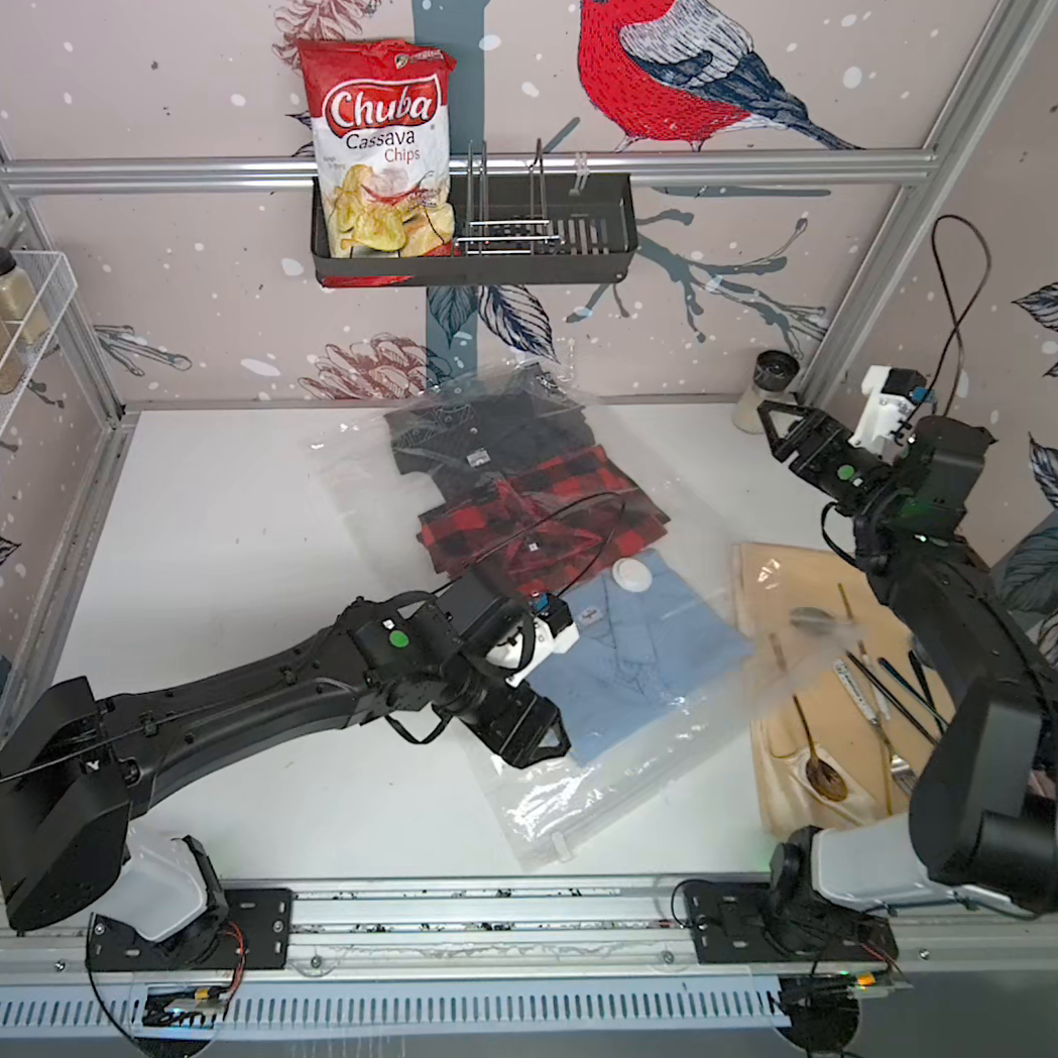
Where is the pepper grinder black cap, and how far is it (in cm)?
(774, 371), 111.6 cm
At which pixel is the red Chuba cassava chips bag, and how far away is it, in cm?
(379, 112), 83.2 cm
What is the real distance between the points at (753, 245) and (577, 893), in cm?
90.3
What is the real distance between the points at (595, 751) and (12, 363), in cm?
78.7
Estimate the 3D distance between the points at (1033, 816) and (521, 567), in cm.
59.0
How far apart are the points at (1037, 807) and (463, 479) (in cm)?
75.3
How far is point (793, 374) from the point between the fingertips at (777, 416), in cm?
32.1
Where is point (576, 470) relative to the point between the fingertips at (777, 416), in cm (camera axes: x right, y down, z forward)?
-17.8, 6.5, 25.9
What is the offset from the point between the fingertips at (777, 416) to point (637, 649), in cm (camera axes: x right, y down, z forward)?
-13.8, 28.9, 7.8
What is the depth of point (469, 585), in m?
0.603
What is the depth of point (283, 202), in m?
1.028
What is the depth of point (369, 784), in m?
0.845
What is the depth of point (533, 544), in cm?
102.6
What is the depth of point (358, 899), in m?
0.778
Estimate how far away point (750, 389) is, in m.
1.152
